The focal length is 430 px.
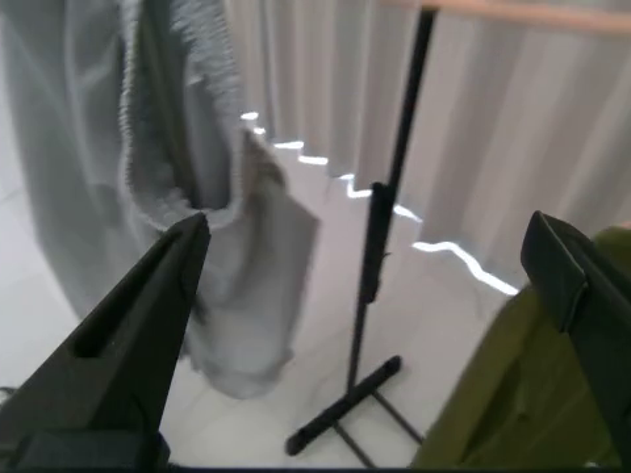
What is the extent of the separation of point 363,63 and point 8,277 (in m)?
1.514

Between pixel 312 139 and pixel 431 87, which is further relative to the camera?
pixel 312 139

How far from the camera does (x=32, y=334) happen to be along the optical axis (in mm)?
1402

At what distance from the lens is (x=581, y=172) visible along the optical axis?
110.0 centimetres

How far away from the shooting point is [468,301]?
1456 millimetres

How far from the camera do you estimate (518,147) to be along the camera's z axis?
1243mm

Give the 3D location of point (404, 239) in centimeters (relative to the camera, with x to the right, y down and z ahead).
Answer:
(35.3, 1.2, 167.3)

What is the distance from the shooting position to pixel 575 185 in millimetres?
1135

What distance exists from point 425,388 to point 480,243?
0.597m

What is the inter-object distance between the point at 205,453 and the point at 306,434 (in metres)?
0.271

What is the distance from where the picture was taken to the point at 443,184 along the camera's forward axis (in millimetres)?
1464

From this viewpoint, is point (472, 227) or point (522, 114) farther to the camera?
point (472, 227)

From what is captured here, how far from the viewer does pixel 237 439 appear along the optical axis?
113.9 cm

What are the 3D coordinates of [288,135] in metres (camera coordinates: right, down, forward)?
(-0.131, -0.500, 2.117)

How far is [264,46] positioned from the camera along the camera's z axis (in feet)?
6.199

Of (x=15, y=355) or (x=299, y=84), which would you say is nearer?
(x=15, y=355)

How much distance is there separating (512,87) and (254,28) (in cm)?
121.0

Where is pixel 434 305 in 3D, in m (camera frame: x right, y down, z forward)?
(0.410, 0.236, 1.442)

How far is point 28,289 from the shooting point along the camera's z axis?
153.3cm

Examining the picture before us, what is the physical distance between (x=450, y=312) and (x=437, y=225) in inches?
13.51

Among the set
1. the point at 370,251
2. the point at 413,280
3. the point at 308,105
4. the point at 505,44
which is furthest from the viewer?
the point at 308,105

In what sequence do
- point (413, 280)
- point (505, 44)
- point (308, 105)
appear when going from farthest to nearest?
1. point (308, 105)
2. point (413, 280)
3. point (505, 44)

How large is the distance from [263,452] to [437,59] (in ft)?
4.088
